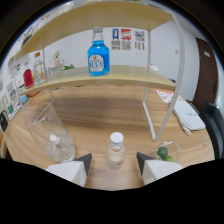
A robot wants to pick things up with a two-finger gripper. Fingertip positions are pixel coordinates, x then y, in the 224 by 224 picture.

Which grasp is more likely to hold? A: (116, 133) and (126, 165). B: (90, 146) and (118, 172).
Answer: A

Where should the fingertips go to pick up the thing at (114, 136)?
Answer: [[102, 153], [130, 147]]

